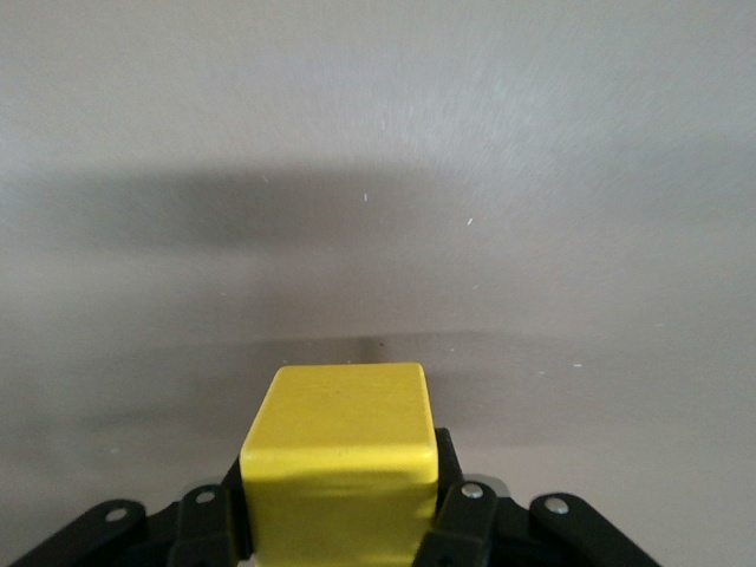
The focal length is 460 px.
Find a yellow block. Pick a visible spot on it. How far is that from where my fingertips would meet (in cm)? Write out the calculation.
Where the fingertips would meet: at (350, 451), depth ≈ 16.4 cm
Yellow block: at (339, 457), depth ≈ 11.7 cm
Ahead = object depth - fingertip depth = 11.7 - 16.4 = -4.7 cm
Right of the fingertips ≈ 0.0 cm
Down from the fingertips ≈ -1.6 cm
Straight-line distance = √(ahead² + right² + down²) = √((-4.7)² + 0.0² + (-1.6)²) = 5.0 cm
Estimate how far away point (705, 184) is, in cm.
18.0
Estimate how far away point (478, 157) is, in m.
0.176
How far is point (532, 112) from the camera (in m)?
0.173
